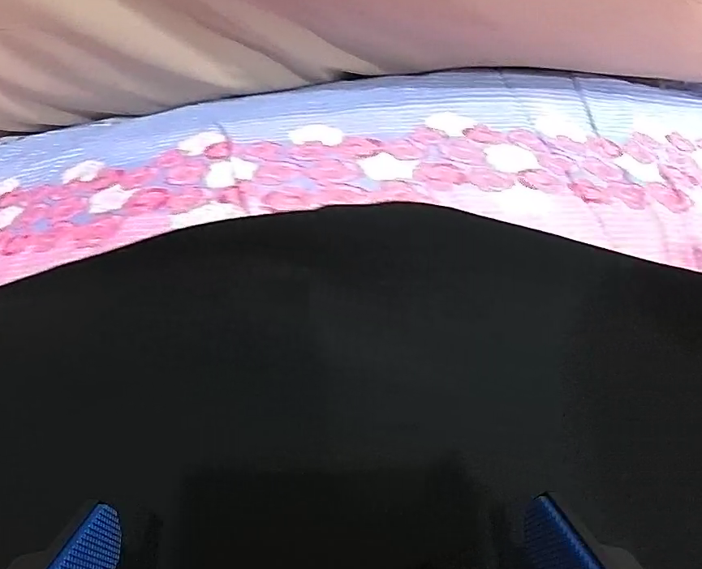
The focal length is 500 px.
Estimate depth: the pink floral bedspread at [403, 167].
Around 340 mm

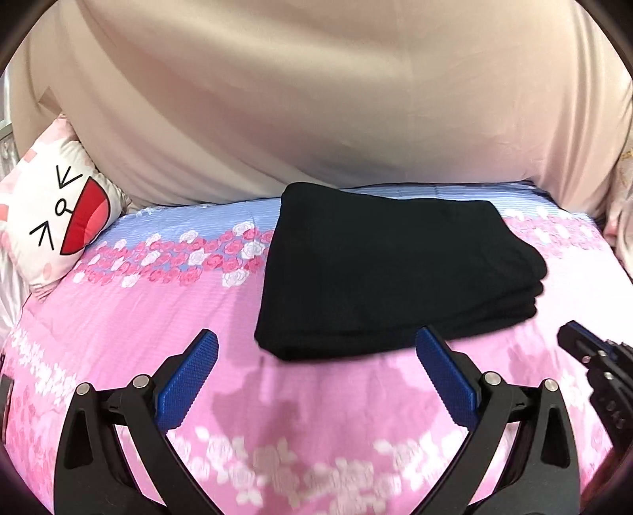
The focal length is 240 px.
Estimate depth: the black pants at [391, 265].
Around 221 mm

